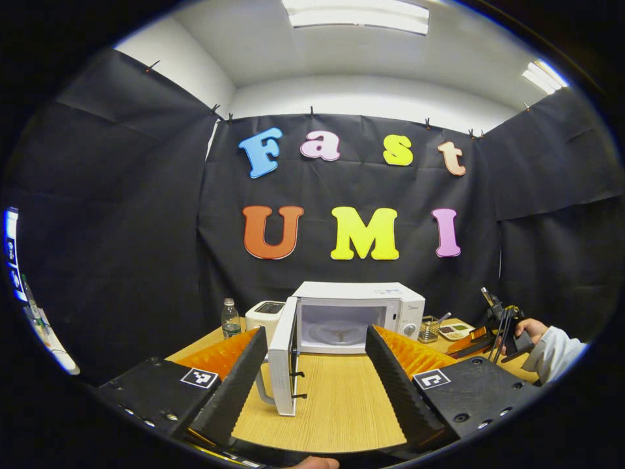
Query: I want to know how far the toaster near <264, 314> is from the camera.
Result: 586 mm
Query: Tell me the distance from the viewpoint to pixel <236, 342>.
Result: 113 mm
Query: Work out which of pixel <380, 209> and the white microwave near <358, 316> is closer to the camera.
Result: The white microwave near <358, 316>
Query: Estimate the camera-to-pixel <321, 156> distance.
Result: 1043 mm
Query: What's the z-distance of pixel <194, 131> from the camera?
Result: 891 mm
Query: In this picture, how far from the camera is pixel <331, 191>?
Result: 1024 mm
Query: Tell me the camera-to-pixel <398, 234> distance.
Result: 965 mm
